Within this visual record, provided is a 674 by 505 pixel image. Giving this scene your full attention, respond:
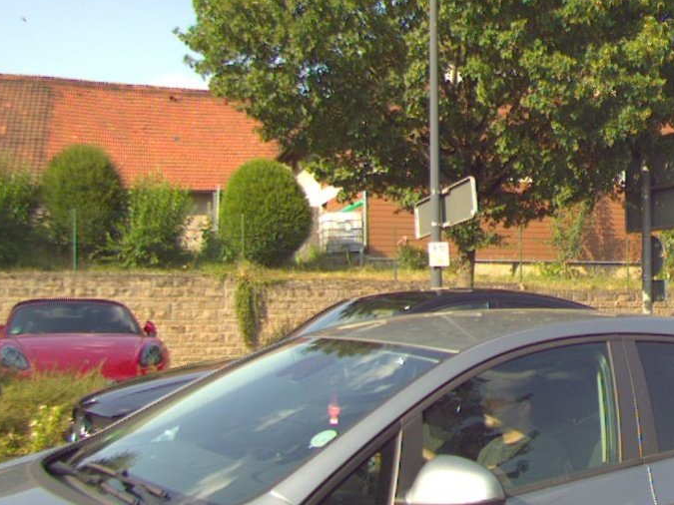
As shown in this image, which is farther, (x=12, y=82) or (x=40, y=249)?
(x=12, y=82)

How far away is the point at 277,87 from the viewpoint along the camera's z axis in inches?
516

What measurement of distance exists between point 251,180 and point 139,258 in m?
2.91

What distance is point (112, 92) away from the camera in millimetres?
45524

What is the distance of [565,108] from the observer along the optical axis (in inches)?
463

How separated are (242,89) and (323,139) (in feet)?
8.09

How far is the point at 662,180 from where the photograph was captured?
48.0 feet

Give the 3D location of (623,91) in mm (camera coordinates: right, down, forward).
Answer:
(3471, -1917, 11795)

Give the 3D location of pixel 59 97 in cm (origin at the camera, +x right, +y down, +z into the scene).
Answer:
(-1077, -599, 4415)

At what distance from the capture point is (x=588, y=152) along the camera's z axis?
498 inches

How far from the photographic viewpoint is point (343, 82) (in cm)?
1266

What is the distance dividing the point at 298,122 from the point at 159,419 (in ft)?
34.6

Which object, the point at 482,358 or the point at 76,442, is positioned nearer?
the point at 482,358

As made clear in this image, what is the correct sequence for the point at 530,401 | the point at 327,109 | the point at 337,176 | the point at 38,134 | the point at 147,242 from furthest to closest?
the point at 38,134, the point at 147,242, the point at 327,109, the point at 337,176, the point at 530,401

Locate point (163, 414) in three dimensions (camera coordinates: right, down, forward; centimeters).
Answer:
(-58, 55, 365)

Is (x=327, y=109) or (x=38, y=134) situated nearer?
(x=327, y=109)

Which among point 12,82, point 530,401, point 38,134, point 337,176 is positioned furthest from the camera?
point 12,82

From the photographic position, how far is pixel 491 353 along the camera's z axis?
2938 millimetres

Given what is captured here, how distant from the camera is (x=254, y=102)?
1358 cm

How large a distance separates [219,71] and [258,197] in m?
9.53

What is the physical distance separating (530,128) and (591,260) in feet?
47.5

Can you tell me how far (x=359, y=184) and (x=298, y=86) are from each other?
1.87m

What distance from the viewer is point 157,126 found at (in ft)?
142
